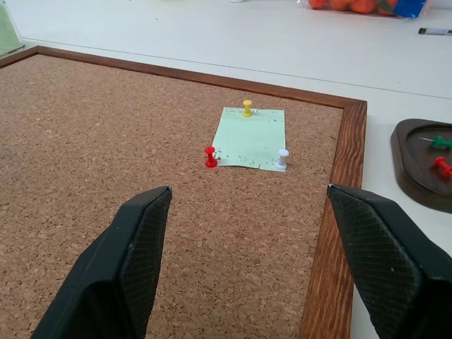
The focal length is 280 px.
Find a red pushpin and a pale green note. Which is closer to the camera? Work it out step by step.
Red pushpin: pixel (211, 157), depth ≈ 17.5 cm
Pale green note: pixel (251, 138), depth ≈ 20.0 cm
Depths: 17.5 < 20.0
Answer: red pushpin
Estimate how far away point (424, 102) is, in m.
0.268
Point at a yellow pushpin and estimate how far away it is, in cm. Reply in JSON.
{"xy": [247, 106], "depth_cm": 22.1}
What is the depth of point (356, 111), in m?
0.224
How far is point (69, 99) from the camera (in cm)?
24.8
